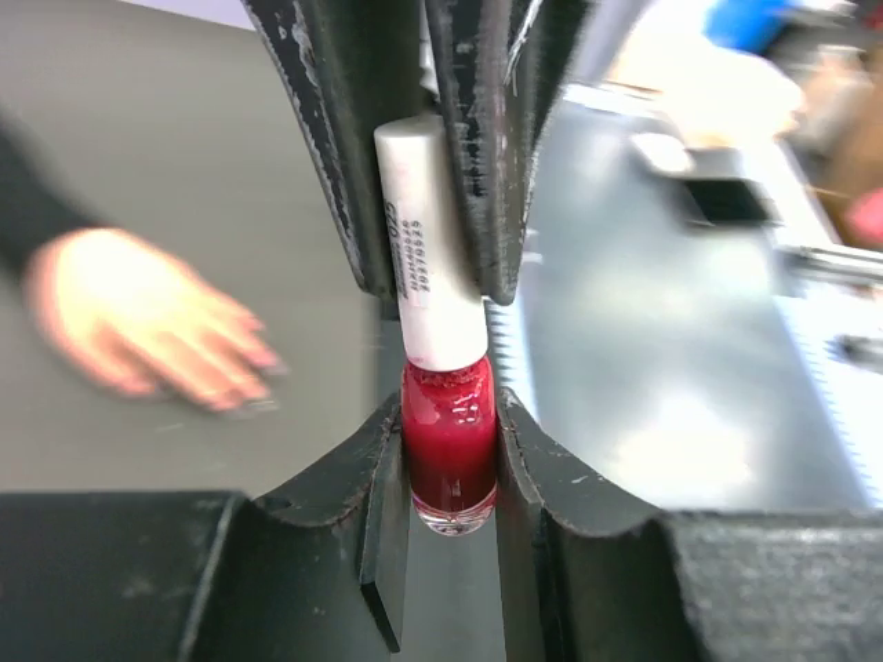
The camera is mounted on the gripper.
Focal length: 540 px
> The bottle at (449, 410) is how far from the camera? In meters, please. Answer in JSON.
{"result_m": 0.104}
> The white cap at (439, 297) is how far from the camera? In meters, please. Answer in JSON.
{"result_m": 0.093}
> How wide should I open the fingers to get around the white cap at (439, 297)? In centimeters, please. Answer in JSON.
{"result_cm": 1.1}
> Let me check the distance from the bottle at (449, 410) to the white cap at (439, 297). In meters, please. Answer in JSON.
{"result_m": 0.024}
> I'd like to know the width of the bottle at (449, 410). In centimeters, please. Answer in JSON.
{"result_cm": 1.5}
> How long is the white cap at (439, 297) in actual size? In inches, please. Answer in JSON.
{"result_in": 1.7}
